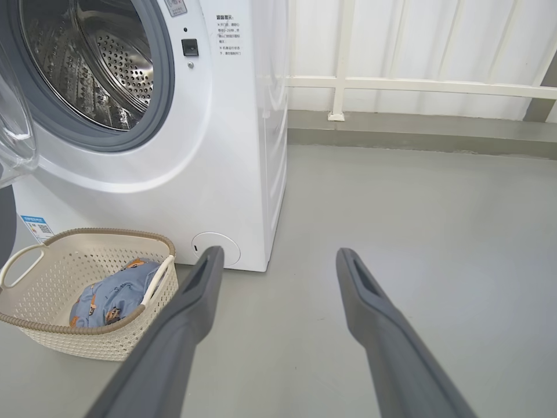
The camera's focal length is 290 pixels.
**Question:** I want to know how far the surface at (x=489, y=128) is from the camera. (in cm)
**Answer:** Roughly 115.3cm.

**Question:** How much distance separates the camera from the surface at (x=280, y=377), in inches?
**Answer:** Roughly 18.6in.

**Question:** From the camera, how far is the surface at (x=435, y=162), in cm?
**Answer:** Roughly 106.5cm.

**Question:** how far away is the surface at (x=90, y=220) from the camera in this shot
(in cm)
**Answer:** Roughly 59.2cm.

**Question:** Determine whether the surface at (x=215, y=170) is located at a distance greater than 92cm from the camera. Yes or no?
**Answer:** No.

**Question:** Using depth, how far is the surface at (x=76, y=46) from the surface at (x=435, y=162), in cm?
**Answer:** Roughly 111.9cm.

